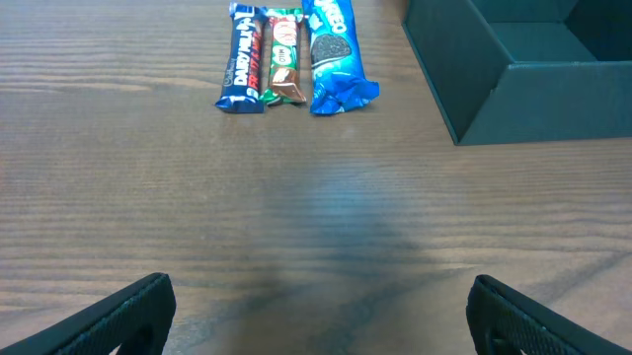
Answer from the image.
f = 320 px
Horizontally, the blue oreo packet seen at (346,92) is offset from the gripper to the right.
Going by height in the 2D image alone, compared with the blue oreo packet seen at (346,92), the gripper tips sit lower.
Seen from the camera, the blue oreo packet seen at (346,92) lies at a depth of 25.6 cm.
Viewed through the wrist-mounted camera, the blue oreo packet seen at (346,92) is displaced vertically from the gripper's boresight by 2.1 cm up.
